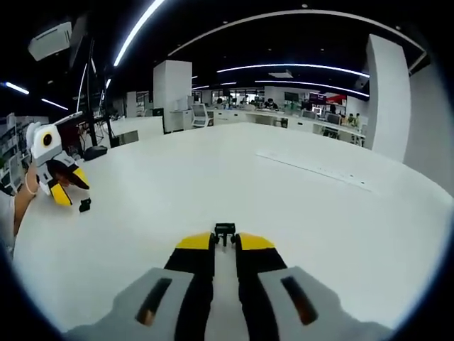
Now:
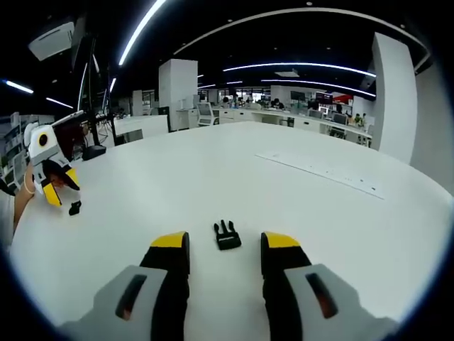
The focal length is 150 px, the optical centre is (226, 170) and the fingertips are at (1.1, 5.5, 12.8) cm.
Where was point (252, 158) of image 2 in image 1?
[248, 158]
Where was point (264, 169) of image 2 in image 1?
[262, 167]
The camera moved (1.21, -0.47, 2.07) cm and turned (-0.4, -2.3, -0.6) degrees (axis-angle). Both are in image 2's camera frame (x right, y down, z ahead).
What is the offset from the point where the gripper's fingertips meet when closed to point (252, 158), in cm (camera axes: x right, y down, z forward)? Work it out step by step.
In image 1: (248, 158)
Lens distortion: small
Corrected for the turn = (248, 158) rotated by (0.4, 2.3, 0.6) degrees = (254, 157)
Parallax in x = 254 − 252 = 2 px, too small to triangulate
Depth ≈ 30.9 cm
Right of the camera = (x − centre x) × depth / focal length = (252 − 226) × 30.9 / 150 = 5.4 cm
Down from the camera = (y − centre y) × depth / focal length = (158 − 170) × 30.9 / 150 = -2.5 cm
Offset = (right, down, depth) − fingertips = (5.4, -2.5, 30.9) − (1.1, 5.5, 12.8) = (4.3, -8.0, 18.1) cm
Between the fingers? no
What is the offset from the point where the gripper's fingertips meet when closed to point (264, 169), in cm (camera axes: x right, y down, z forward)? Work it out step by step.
In image 1: (262, 167)
Lens distortion: small
Corrected for the turn = (262, 167) rotated by (0.4, 2.3, 0.6) degrees = (268, 166)
Parallax in x = 268 − 264 = 4 px, too small to triangulate
Depth ≈ 26.0 cm
Right of the camera ≈ 6.8 cm
Down from the camera ≈ -0.1 cm
Offset = (right, down, depth) − fingertips = (6.8, -0.1, 26.0) − (1.1, 5.5, 12.8) = (5.7, -5.6, 13.2) cm
Between the fingers? no
